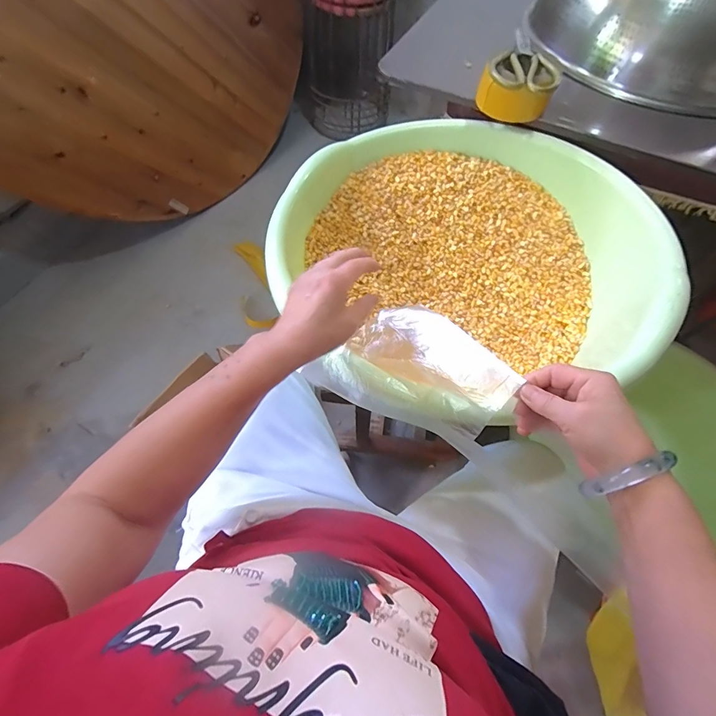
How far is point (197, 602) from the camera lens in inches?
7.76

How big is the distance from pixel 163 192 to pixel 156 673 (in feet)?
4.549

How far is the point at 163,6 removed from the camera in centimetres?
102.3

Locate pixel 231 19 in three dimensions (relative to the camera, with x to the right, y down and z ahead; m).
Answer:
(-0.396, -1.061, 1.168)

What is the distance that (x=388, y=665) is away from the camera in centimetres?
19.7

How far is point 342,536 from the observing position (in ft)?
1.104

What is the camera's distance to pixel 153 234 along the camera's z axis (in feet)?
4.360

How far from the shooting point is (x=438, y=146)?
69.4 centimetres

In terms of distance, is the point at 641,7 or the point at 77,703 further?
the point at 641,7

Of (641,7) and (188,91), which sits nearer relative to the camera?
(641,7)

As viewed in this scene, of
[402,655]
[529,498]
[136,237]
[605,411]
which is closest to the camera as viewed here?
[402,655]

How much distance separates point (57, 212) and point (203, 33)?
709 mm

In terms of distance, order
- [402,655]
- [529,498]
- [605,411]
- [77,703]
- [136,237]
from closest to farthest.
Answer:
[77,703] < [402,655] < [605,411] < [529,498] < [136,237]

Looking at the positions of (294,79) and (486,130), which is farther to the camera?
(294,79)

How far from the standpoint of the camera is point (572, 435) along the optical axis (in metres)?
0.291

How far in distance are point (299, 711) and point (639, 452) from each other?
26.6cm

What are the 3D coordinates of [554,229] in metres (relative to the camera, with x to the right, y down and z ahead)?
(0.351, -0.231, 0.667)

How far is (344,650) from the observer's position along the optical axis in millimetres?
195

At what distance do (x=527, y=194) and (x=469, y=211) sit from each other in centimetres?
11.2

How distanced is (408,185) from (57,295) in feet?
4.079

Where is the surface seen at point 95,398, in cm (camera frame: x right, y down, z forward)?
(-72.5, 11.1, 102.9)

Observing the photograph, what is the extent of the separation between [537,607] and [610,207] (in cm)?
59.3

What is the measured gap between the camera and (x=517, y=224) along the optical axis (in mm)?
678
